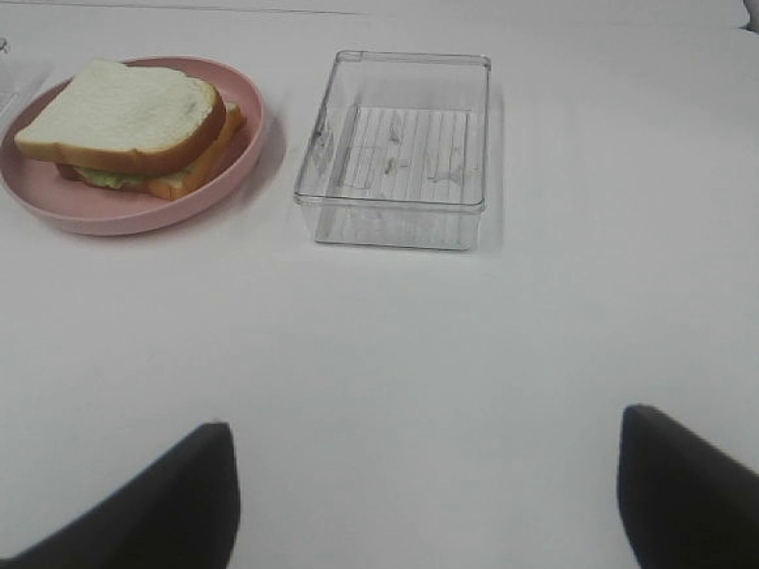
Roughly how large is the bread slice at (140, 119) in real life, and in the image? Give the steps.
Real size: about 12.9 cm
Opposite edges: (46, 107), (219, 130)
Size in the image = sqrt((219 - 46)^2 + (130 - 107)^2) = 175 px
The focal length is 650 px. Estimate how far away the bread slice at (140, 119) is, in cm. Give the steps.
Distance = focal length * real size / size in the image = 650 * 12.9 / 175 = 47.9 cm
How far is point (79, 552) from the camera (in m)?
0.077
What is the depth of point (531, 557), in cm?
33.6
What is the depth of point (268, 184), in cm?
52.8
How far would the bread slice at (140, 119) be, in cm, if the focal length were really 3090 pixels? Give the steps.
Distance = focal length * real size / size in the image = 3090 * 12.9 / 175 = 227.8 cm
